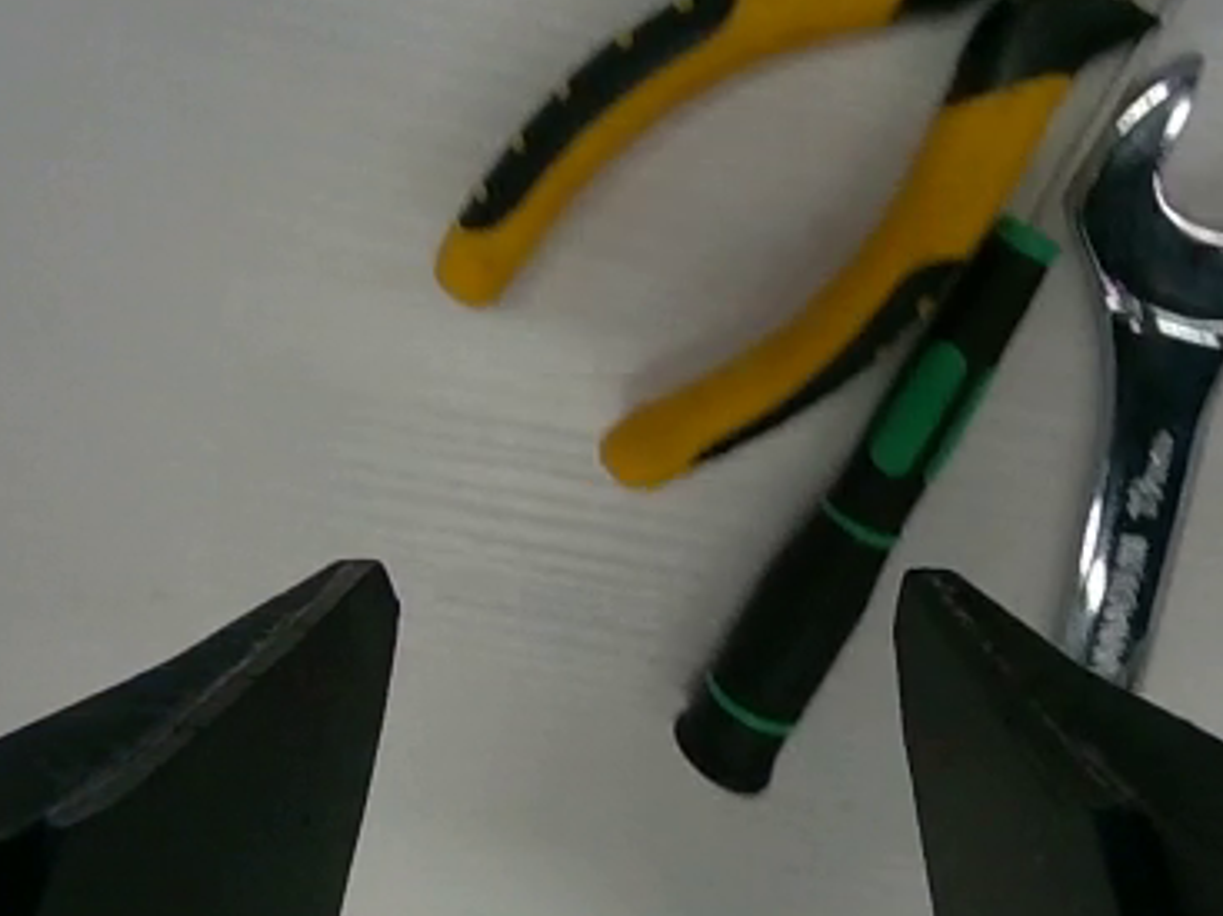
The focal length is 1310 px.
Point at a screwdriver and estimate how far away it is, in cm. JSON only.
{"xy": [791, 627], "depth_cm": 20.0}
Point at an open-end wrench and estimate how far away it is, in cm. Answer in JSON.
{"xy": [1191, 291], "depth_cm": 18.8}
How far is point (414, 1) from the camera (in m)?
0.183
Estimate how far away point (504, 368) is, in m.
0.201
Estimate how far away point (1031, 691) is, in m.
0.102
